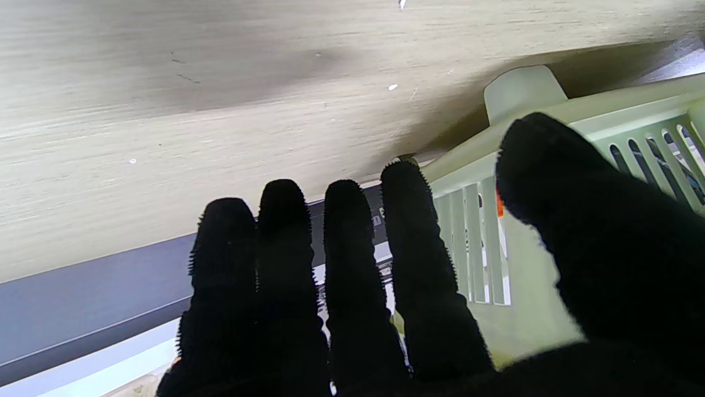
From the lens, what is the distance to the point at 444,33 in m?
0.167

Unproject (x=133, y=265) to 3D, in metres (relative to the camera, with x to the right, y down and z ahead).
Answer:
(-0.338, 0.103, 0.519)

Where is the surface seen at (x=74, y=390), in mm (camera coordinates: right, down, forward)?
(-377, 259, 448)

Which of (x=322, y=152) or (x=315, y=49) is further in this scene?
(x=322, y=152)

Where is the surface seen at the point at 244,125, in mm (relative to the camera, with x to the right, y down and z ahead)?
(-62, -42, 197)

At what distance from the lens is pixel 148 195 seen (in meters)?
0.268

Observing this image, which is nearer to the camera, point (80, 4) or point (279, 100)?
point (80, 4)

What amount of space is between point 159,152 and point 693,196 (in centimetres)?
36.6

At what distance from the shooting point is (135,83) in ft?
0.425

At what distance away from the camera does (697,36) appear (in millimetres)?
306

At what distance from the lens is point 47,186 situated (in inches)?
7.62

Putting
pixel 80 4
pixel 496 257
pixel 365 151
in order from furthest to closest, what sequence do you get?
pixel 365 151
pixel 496 257
pixel 80 4

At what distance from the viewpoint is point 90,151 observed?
0.552 feet

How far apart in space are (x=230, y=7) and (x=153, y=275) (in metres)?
0.533

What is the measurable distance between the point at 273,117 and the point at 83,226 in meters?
0.228

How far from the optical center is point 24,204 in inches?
8.15

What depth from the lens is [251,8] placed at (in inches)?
4.37

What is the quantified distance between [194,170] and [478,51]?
0.202m

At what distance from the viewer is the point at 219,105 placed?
6.52 inches

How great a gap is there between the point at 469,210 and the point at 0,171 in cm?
29.9

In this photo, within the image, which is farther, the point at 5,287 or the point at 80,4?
the point at 5,287

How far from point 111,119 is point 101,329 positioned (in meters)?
0.482

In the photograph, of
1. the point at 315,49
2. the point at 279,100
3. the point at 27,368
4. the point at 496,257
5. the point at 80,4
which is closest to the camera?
the point at 80,4
